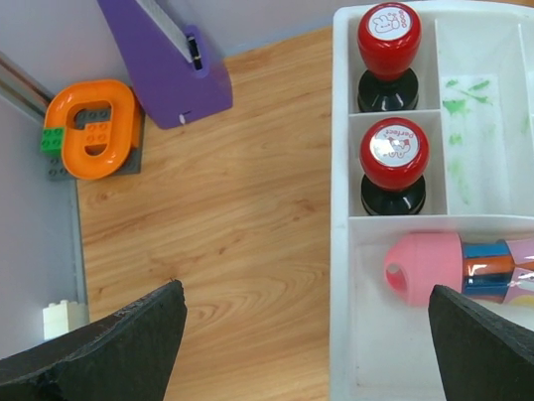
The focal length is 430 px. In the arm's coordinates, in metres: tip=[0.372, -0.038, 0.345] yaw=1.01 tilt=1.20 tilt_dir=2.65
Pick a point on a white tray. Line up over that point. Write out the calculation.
White tray: at (526, 173)
Where the gripper would land: (330, 319)
Error right in the image ≈ 0.116 m
Error up in the image ≈ 0.092 m
Image right, in the arm's axes = (cos(yaw), sin(yaw)) = (cos(1.01), sin(1.01)) = (0.532, 0.847)
Image up, in the arm's axes = (-sin(yaw), cos(yaw)) = (-0.847, 0.532)
Move = error right × image right + error up × image up = 0.116 × (0.532, 0.847) + 0.092 × (-0.847, 0.532) = (-0.016, 0.147) m
Goal = tip + move = (0.372, -0.038) + (-0.016, 0.147) = (0.356, 0.109) m
Length of the move = √((-0.016)² + 0.147²) = 0.148 m
Lined up to begin with (within 0.02 m)? 0.148 ≥ 0.02, so no
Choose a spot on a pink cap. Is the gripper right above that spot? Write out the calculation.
Pink cap: at (424, 260)
Where the gripper would land: (330, 319)
Error right in the image ≈ 0.049 m
Error up in the image ≈ 0.032 m
Image right, in the arm's axes = (cos(yaw), sin(yaw)) = (cos(1.01), sin(1.01)) = (0.532, 0.847)
Image up, in the arm's axes = (-sin(yaw), cos(yaw)) = (-0.847, 0.532)
Move = error right × image right + error up × image up = 0.049 × (0.532, 0.847) + 0.032 × (-0.847, 0.532) = (-0.001, 0.059) m
Goal = tip + move = (0.372, -0.038) + (-0.001, 0.059) = (0.371, 0.021) m
Length of the move = √((-0.001)² + 0.059²) = 0.059 m
Lined up (within 0.02 m)? 0.059 ≥ 0.02, so no
